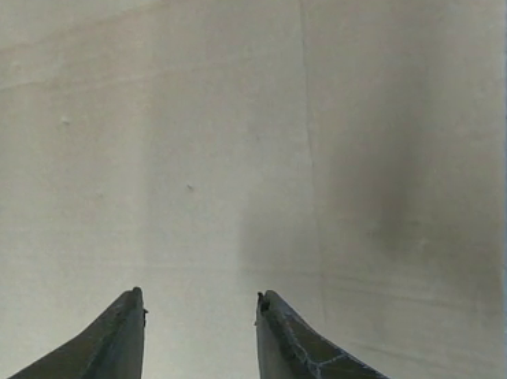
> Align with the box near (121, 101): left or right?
Left.
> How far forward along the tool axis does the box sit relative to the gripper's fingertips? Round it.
0.14 m.
